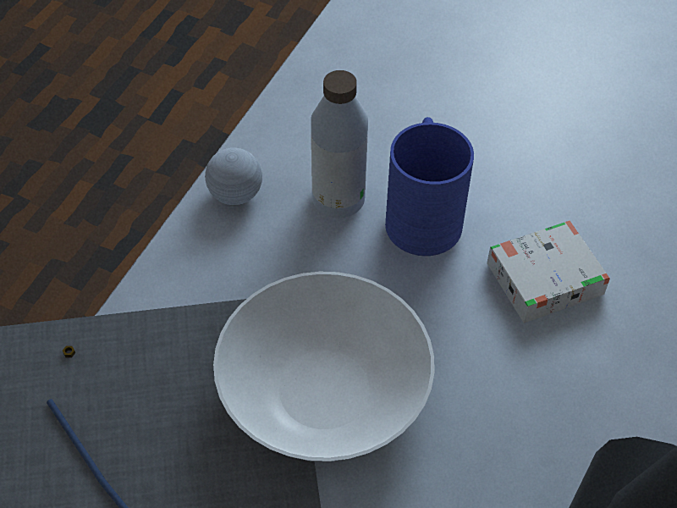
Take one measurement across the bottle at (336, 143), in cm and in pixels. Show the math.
Actual size ≈ 5.1 cm
Endpoints: (311, 143), (366, 143)
Size in the image = 366 - 311 = 55 px
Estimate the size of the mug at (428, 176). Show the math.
Actual size ≈ 12.8 cm
Endpoints: (416, 254), (437, 122)
Size in the image = √((437 - 416)² + (254 - 122)²) = 134 px
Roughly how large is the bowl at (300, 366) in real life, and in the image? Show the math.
Actual size ≈ 18.6 cm
Endpoints: (213, 366), (433, 366)
Size in the image = 433 - 213 = 220 px
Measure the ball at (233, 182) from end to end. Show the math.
Actual size ≈ 5.4 cm
Endpoints: (233, 148), (233, 204)
Size in the image = 204 - 148 = 56 px
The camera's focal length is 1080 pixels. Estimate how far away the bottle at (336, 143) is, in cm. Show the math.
Depth = focal length · actual size / size in the image = 1080 · 5.1 / 55 = 100.1 cm
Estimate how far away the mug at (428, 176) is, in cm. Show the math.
Depth = focal length · actual size / size in the image = 1080 · 12.8 / 134 = 103.2 cm
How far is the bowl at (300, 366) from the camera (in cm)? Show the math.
Depth = focal length · actual size / size in the image = 1080 · 18.6 / 220 = 91.3 cm
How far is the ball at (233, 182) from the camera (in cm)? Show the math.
Depth = focal length · actual size / size in the image = 1080 · 5.4 / 56 = 104.1 cm
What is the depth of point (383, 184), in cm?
110.8
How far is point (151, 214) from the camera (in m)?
2.291
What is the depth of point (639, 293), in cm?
102.8
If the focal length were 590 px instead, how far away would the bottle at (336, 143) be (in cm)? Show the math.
Depth = focal length · actual size / size in the image = 590 · 5.1 / 55 = 54.7 cm
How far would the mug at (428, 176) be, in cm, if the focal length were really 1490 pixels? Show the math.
Depth = focal length · actual size / size in the image = 1490 · 12.8 / 134 = 142.3 cm
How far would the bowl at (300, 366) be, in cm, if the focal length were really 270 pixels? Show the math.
Depth = focal length · actual size / size in the image = 270 · 18.6 / 220 = 22.8 cm
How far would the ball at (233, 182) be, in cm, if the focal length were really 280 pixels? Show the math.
Depth = focal length · actual size / size in the image = 280 · 5.4 / 56 = 27.0 cm
